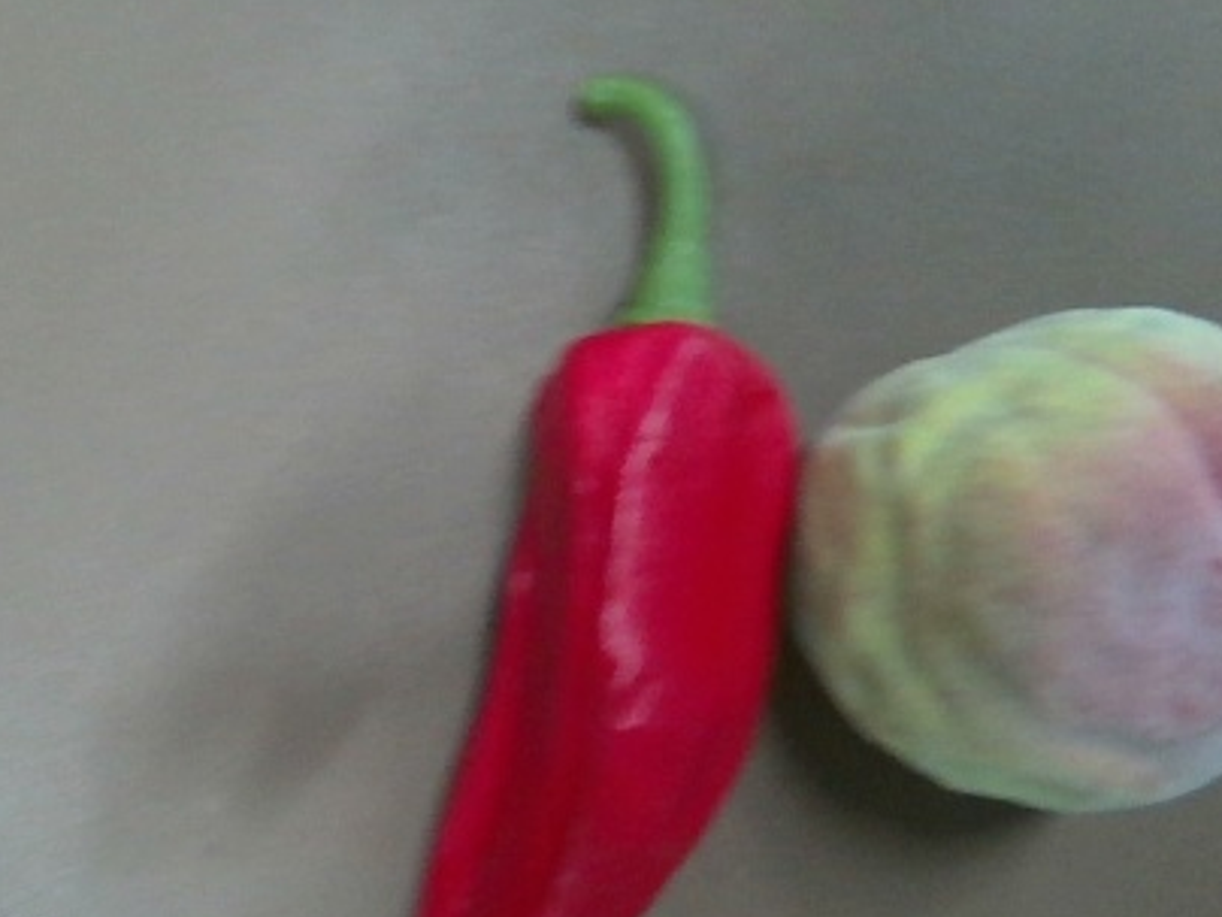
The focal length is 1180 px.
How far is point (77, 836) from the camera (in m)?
0.194
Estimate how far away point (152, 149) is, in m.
0.195
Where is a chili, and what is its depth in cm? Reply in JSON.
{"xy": [606, 697], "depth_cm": 16.2}
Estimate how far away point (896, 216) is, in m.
0.206
